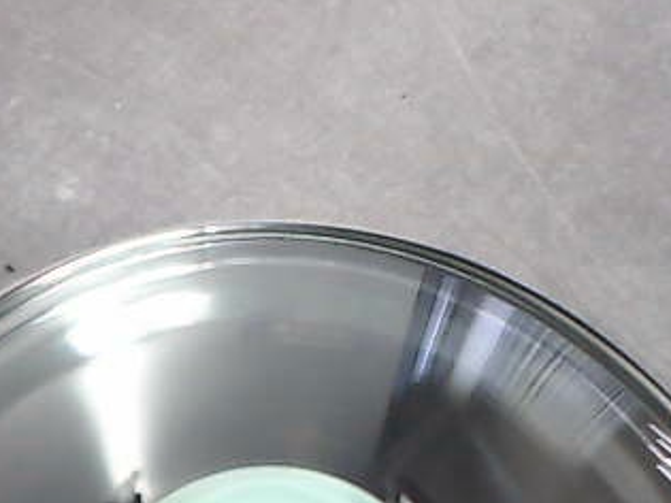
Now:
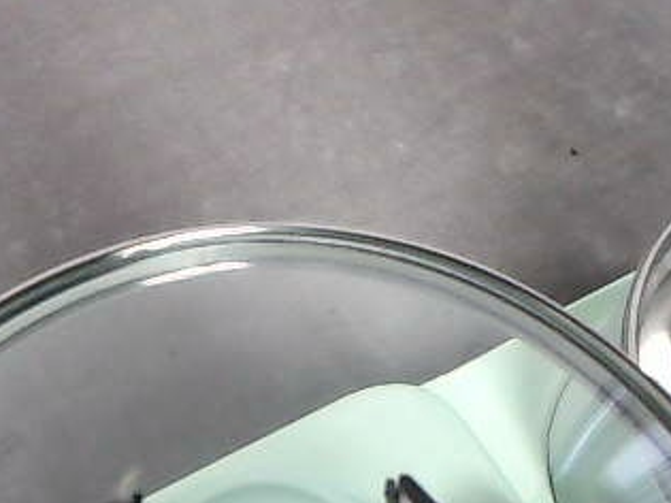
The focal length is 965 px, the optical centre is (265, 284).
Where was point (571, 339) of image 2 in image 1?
moved
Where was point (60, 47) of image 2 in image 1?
out of view
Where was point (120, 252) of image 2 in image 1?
moved
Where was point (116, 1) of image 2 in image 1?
out of view
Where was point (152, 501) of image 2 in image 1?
moved
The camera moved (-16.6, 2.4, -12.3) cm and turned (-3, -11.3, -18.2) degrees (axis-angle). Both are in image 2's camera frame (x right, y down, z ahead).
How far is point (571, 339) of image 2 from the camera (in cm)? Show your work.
Match in image 1: it moved, so can't triangulate
Estimated depth ≈ 17.2 cm
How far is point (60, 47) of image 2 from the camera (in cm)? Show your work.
Match in image 1: out of view, so can't triangulate
Estimated depth ≈ 51.4 cm
